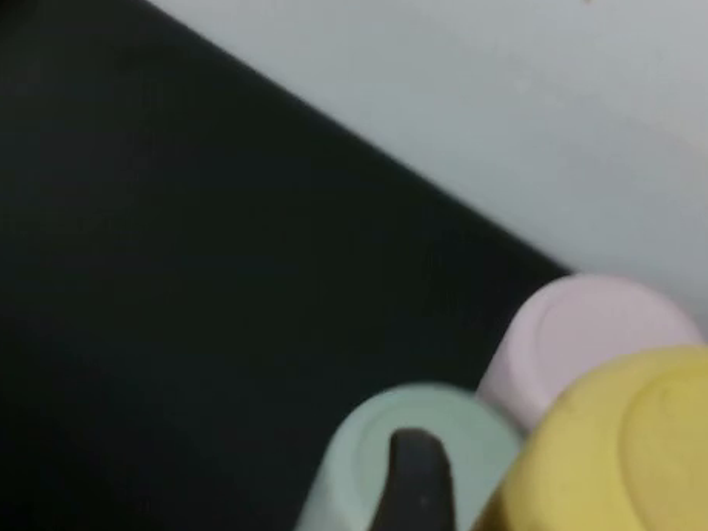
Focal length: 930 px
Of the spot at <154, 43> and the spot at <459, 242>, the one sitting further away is the spot at <154, 43>.
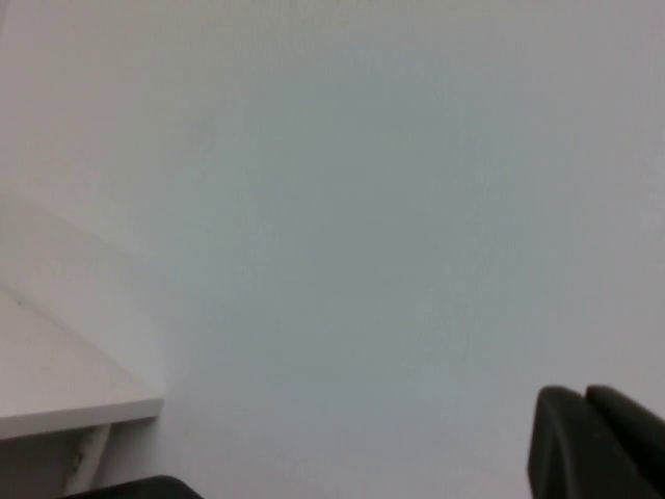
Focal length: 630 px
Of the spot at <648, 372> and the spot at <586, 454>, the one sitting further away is the spot at <648, 372>.
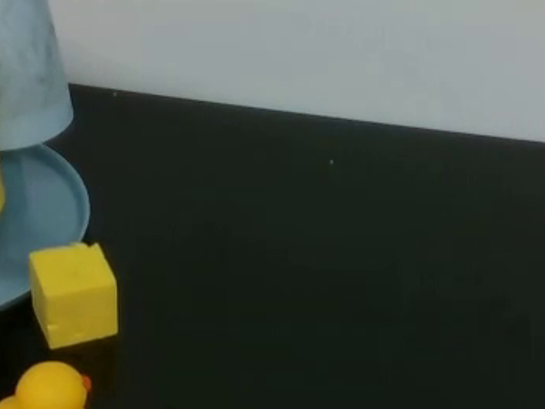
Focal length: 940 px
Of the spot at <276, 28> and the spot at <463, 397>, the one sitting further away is the spot at <276, 28>.
